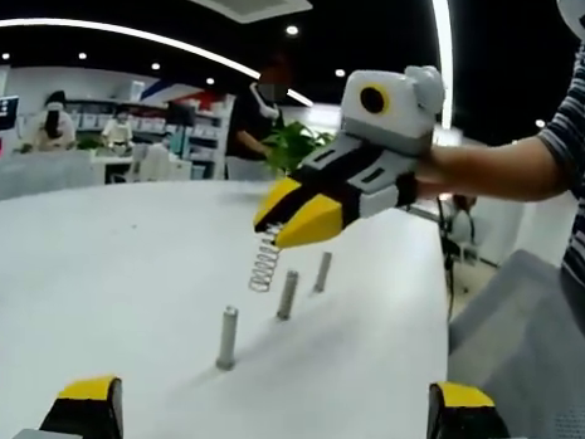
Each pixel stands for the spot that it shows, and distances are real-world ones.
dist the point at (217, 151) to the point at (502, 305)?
548.3 cm
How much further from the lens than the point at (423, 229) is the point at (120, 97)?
255.8 cm
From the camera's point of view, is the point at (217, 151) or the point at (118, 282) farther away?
The point at (217, 151)
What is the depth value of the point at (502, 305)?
27.7 cm
